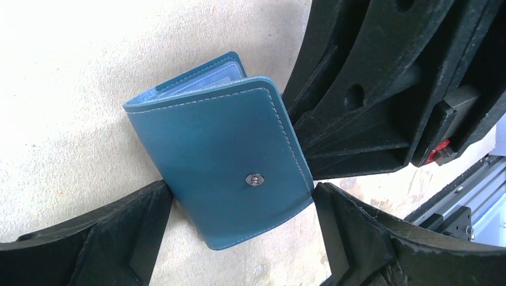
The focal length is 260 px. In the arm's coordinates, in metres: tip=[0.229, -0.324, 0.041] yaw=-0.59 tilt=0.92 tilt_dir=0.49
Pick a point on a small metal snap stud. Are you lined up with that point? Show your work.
Small metal snap stud: pixel (255, 180)
Where the gripper would land if it went straight down: (220, 177)
Gap right in the picture ≈ -0.008 m (measured in the arm's xy plane; from this camera angle, the point appears right of the landing spot)
Gap up in the picture ≈ 0.009 m
Picture right, in the arm's axes = (cos(yaw), sin(yaw)) = (cos(-0.59), sin(-0.59)) = (0.831, -0.556)
Picture up, in the arm's axes = (-sin(yaw), cos(yaw)) = (0.556, 0.831)
Move = gap right × picture right + gap up × picture up = -0.008 × (0.831, -0.556) + 0.009 × (0.556, 0.831) = (-0.002, 0.012) m
Goal = tip + move = (0.229, -0.324) + (-0.002, 0.012) = (0.227, -0.312) m
Distance to move = √((-0.002)² + 0.012²) = 0.012 m
Lined up (within 0.02 m)? 0.012 < 0.02, so yes
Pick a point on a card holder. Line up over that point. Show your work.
Card holder: pixel (209, 120)
Where the gripper would land if it went straight down: (220, 177)
Gap right in the picture ≈ -0.033 m
Gap up in the picture ≈ 0.036 m
Picture right, in the arm's axes = (cos(yaw), sin(yaw)) = (cos(-0.59), sin(-0.59)) = (0.831, -0.556)
Picture up, in the arm's axes = (-sin(yaw), cos(yaw)) = (0.556, 0.831)
Move = gap right × picture right + gap up × picture up = -0.033 × (0.831, -0.556) + 0.036 × (0.556, 0.831) = (-0.007, 0.048) m
Goal = tip + move = (0.229, -0.324) + (-0.007, 0.048) = (0.222, -0.276) m
Distance to move = √((-0.007)² + 0.048²) = 0.049 m
Lined up before moving (within 0.02 m)? 0.049 ≥ 0.02, so no
